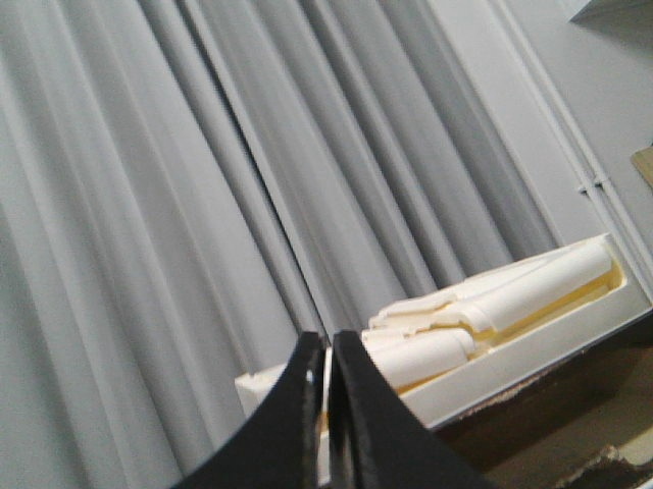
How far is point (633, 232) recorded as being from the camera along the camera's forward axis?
1110 mm

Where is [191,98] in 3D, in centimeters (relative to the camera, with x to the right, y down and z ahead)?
(-26.0, -24.2, 96.7)

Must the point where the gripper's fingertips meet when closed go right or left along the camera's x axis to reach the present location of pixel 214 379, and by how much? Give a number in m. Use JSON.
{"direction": "left", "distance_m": 0.179}

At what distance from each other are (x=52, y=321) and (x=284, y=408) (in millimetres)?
825

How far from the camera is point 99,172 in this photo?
2.849ft

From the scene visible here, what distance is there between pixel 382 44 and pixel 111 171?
65.5 cm

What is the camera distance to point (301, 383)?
3.43 inches

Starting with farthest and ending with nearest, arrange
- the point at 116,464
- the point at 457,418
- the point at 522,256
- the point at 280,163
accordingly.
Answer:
the point at 522,256 → the point at 280,163 → the point at 116,464 → the point at 457,418

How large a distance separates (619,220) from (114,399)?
106.0 centimetres

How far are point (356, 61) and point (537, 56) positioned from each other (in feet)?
1.495

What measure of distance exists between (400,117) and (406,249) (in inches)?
12.45

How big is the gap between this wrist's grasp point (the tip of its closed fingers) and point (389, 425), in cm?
4.2

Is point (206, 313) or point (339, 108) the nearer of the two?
point (206, 313)

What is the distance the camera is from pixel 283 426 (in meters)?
0.074

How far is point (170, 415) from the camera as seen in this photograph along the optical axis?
792 millimetres

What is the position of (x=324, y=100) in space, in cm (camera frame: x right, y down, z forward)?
(-0.4, -25.9, 104.8)

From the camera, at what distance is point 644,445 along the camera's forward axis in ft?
1.254

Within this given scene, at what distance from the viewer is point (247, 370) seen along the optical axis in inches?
33.34

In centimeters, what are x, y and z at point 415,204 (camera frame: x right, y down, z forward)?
(18.1, -4.1, 102.6)

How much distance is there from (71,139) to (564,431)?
853mm

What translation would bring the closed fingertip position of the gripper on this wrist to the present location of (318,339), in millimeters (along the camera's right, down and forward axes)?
(-1, -9, -11)

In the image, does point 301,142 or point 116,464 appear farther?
point 301,142

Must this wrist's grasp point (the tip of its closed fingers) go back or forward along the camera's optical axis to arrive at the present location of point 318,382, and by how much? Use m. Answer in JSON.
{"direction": "back", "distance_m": 0.028}

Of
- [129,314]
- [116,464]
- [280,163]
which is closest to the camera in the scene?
[116,464]

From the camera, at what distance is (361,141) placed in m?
1.028

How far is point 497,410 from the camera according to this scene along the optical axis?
0.361 m

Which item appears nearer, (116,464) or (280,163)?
(116,464)
